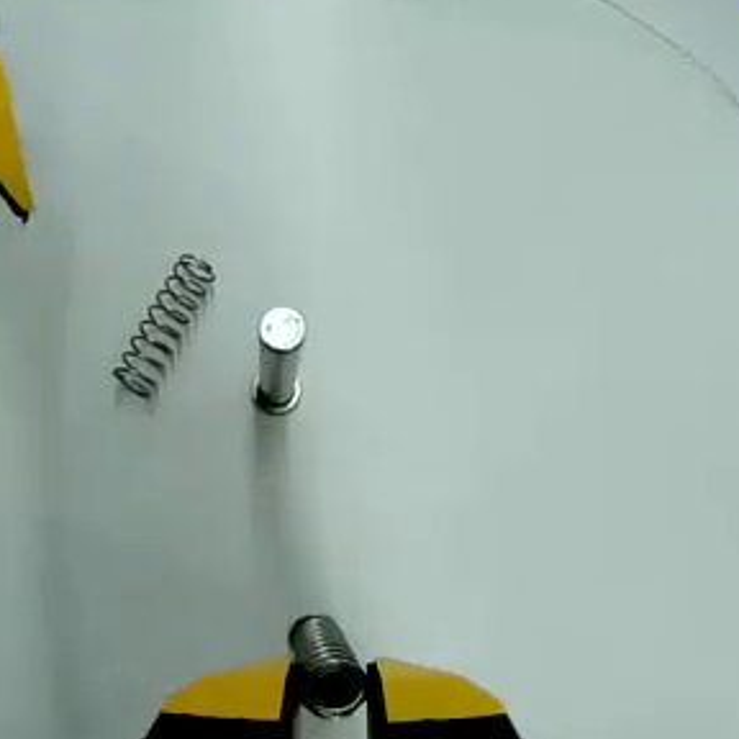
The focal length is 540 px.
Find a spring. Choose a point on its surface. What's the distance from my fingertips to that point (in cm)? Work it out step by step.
Where the fingertips would meet: at (352, 656), depth: about 12.5 cm
Spring: at (162, 327), depth: about 18.1 cm
Ahead = object depth - fingertip depth = 18.1 - 12.5 = 5.6 cm
Right of the fingertips: about -6.4 cm
Down from the fingertips: about -9.0 cm
Distance = sqrt(ahead^2 + right^2 + down^2) = sqrt(5.6^2 + (-6.4)^2 + (-9.0)^2) = 12.4 cm
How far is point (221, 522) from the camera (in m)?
0.172
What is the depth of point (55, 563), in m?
0.160
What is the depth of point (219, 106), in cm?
21.5
